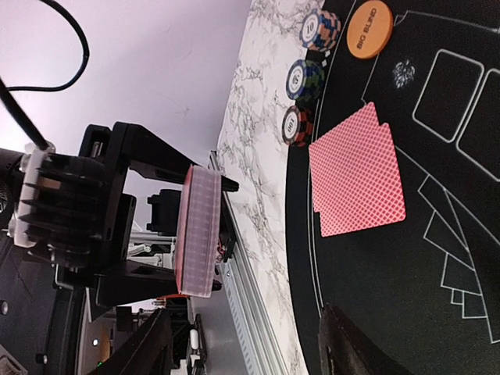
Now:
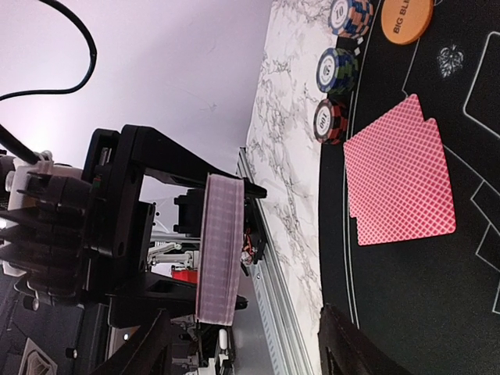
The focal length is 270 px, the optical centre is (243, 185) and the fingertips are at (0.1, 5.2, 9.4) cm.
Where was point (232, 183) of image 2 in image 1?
[211, 173]
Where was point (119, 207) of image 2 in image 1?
[110, 194]
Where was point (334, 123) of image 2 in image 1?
[301, 128]
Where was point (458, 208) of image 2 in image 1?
[407, 199]
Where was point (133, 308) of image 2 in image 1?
[118, 286]
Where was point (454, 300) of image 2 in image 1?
[407, 279]
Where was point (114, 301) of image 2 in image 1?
[103, 280]
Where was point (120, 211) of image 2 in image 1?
[110, 198]
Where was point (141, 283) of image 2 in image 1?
[124, 269]
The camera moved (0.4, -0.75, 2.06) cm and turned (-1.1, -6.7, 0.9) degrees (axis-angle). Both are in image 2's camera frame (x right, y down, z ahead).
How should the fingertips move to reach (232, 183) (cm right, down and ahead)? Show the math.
Same point in image 1: (211, 173)
Lens distortion: small
With the camera's turn undone = (211, 173) rotated by (1.1, 6.7, -0.9) degrees = (242, 168)
Parallax in y = 168 - 183 = -15 px
Pixels from centre = 168 - 185 = -17 px
Depth = (focal length × move down - pixels from centre × move ahead) / parallax = (270 × (-0.75) - (-17) × 2.06) / (-15) = (-202.5 - (-35.02)) / (-15) = -167.48 / (-15) = 11.2 cm
Right of the camera = (x - centre x) × depth / focal length = (232 - 243) × 11.2 / 270 = -0.5 cm
Down from the camera = (y - centre y) × depth / focal length = (183 - 185) × 11.2 / 270 = -0.1 cm
From the fingertips = (right, down, depth) - fingertips = (-0.5, -0.1, 11.2) - (0.1, 5.2, 9.4) = (-0.6, -5.3, 1.8) cm
Would the fingertips close on that exact spot? no
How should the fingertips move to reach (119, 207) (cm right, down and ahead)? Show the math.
Same point in image 1: (110, 194)
Lens distortion: too large to triangulate
Depth by eye ≈ 12.5 cm
Right of the camera ≈ -6.2 cm
Down from the camera ≈ 1.1 cm
From the fingertips = (right, down, depth) - fingertips = (-6.2, 1.1, 12.5) - (0.1, 5.2, 9.4) = (-6.3, -4.1, 3.1) cm
Would the fingertips close on that exact spot? no
